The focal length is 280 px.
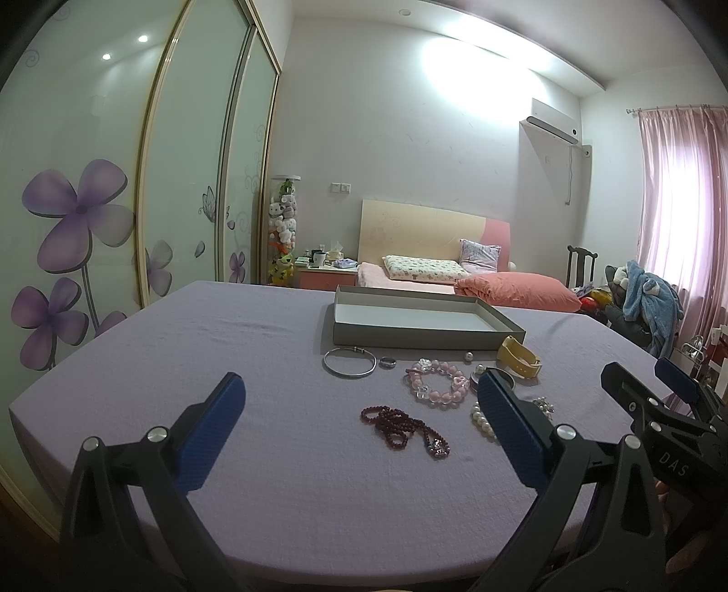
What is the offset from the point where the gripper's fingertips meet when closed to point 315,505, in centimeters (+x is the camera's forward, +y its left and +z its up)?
(2.6, 3.3, -11.3)

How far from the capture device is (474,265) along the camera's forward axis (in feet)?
7.734

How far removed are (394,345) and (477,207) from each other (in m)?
2.460

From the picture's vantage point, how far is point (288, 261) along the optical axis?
2247mm

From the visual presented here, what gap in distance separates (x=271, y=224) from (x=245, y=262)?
0.392m

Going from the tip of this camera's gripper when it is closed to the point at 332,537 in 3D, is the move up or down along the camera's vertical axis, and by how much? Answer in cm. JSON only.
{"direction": "down", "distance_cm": 12.2}

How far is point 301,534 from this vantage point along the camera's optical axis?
13.1cm

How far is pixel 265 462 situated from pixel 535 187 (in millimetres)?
3204

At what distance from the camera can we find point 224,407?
0.086m

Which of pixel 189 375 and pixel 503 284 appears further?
pixel 503 284

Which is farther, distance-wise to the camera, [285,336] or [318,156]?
[318,156]

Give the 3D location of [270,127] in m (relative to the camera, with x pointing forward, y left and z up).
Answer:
(2.087, 0.831, 1.530)

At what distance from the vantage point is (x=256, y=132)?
179.6 cm

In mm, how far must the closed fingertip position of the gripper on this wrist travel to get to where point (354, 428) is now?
142

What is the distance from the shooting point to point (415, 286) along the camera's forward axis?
1.918m

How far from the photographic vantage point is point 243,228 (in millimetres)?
1914

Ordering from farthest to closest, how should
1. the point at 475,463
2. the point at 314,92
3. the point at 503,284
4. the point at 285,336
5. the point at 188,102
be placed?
1. the point at 314,92
2. the point at 503,284
3. the point at 188,102
4. the point at 285,336
5. the point at 475,463

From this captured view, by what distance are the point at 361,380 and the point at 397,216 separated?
2.212 meters

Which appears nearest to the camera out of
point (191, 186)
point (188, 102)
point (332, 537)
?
point (332, 537)

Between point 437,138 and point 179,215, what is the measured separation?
87.68 inches

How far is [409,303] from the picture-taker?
1.961ft

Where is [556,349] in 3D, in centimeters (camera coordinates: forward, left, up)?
(43.9, -37.2, -10.1)

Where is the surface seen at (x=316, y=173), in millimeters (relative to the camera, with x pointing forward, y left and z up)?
(2254, 405, 1085)

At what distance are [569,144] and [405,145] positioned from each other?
2103mm

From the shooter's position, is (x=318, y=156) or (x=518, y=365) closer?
(x=518, y=365)

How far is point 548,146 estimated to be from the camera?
2.274 meters

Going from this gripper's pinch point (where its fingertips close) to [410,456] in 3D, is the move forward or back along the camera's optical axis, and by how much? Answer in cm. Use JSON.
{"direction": "forward", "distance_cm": 8.1}
